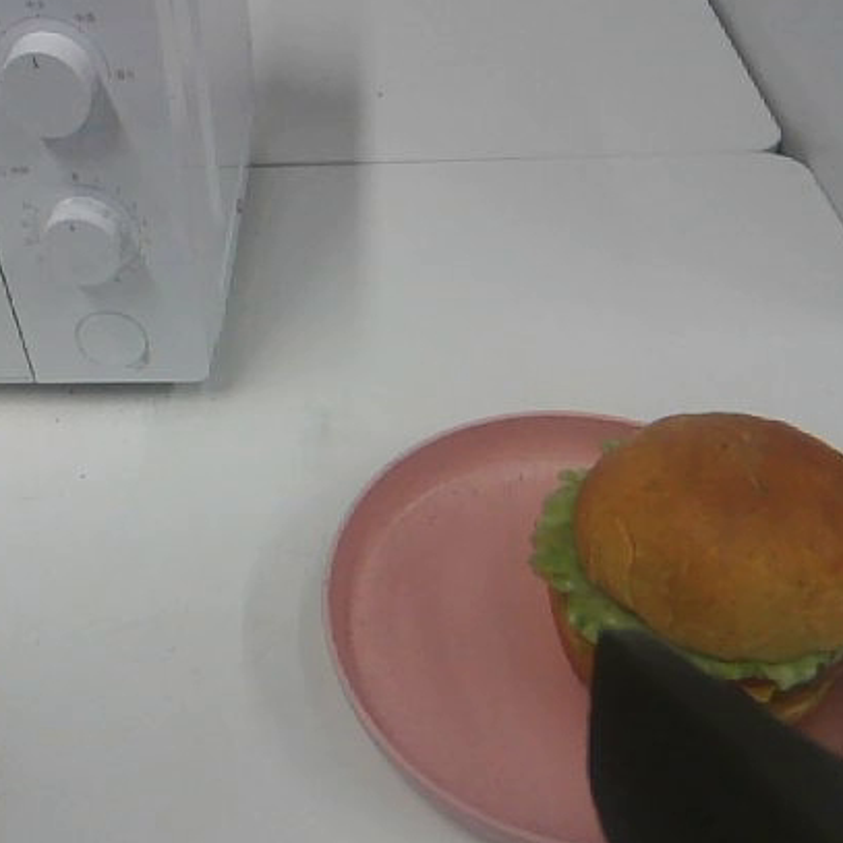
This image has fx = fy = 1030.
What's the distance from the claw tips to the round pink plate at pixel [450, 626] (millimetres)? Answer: 322mm
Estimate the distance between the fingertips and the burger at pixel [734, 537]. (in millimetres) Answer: 261mm
